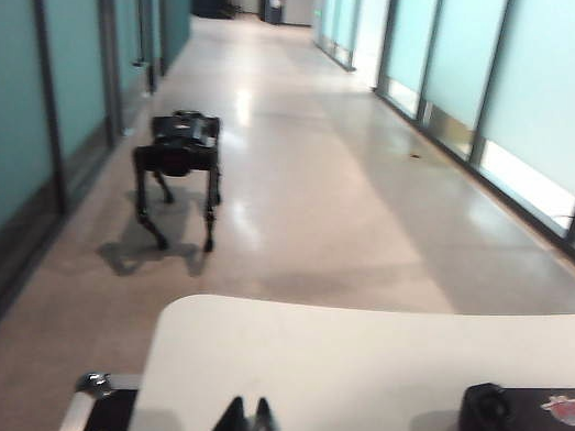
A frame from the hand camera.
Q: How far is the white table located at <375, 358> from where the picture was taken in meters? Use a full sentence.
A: The z-distance from the camera to the white table located at <375, 358> is 0.53 m.
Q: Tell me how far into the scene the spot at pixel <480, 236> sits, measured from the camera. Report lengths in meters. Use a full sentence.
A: As far as I can tell, the spot at pixel <480, 236> is 2.44 m from the camera.
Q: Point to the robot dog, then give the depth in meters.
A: <179, 166>, 1.93 m
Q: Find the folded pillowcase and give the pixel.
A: I don't see any folded pillowcase in this image.
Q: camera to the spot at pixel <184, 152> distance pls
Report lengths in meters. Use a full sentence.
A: The image puts the spot at pixel <184, 152> at a depth of 1.91 m.
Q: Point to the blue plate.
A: I can't see the blue plate here.
